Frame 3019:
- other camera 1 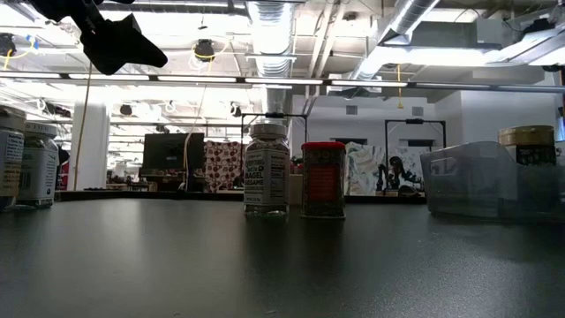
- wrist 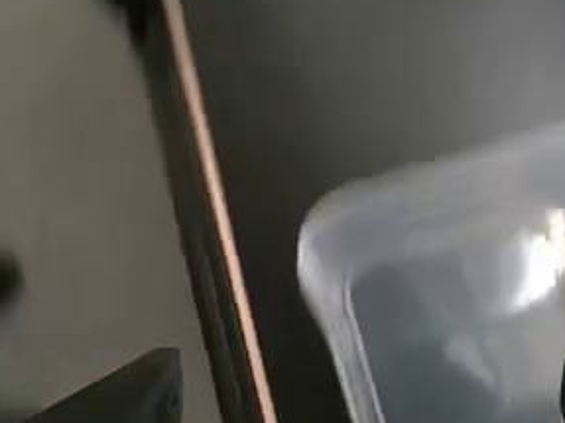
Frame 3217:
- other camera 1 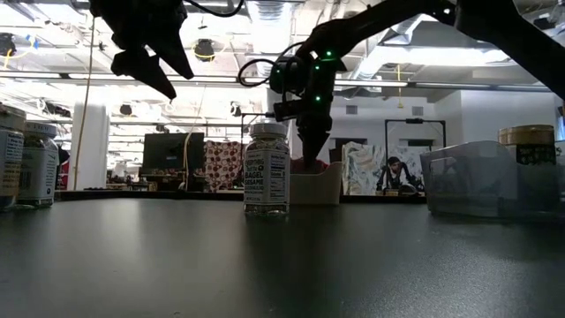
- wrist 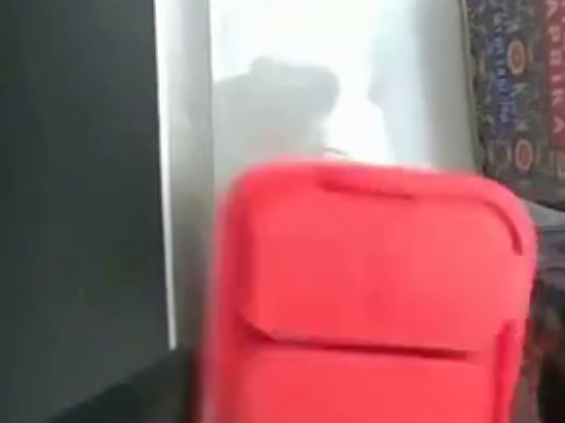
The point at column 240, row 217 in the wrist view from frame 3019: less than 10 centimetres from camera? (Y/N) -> N
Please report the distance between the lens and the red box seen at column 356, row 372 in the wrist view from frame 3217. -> 9.3 centimetres
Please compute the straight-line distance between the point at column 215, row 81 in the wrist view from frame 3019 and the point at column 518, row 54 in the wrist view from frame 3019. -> 16.6 centimetres
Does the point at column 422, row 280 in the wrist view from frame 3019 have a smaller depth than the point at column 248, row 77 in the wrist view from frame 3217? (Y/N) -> N
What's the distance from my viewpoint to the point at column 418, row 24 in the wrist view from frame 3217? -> 17.7 centimetres
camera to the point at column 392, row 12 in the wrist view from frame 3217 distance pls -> 17.7 centimetres
